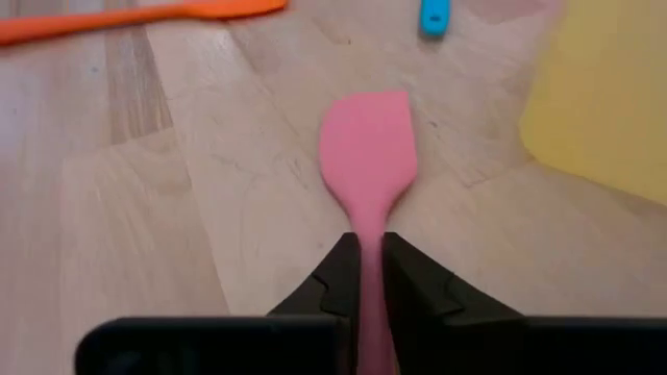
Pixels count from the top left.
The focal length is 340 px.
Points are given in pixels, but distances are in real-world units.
### what is distance between the point at (305, 43) and the point at (18, 278)
133 mm

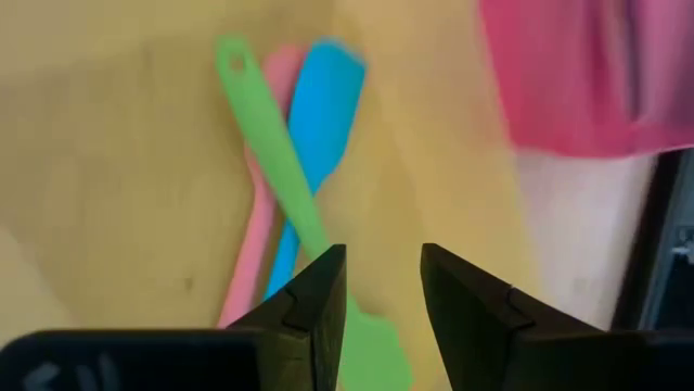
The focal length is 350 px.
### what is distance between the point at (666, 116) and the point at (518, 35)
146 mm

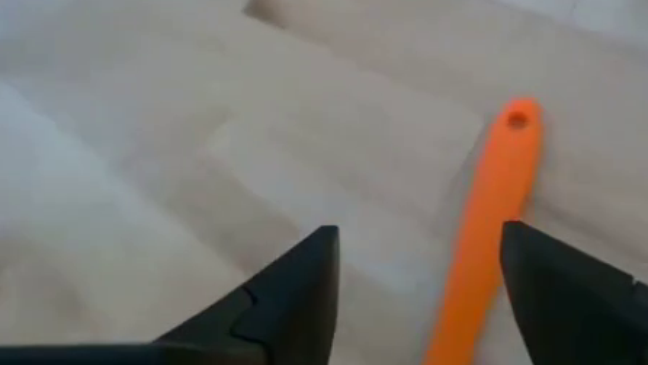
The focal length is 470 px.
### what is distance between the point at (372, 55) and the point at (359, 359)
113 mm

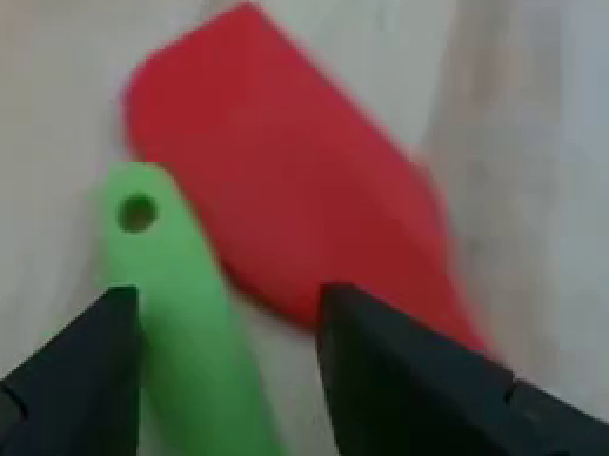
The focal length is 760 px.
### what is distance between the point at (196, 393) and the point at (344, 123)
53 mm

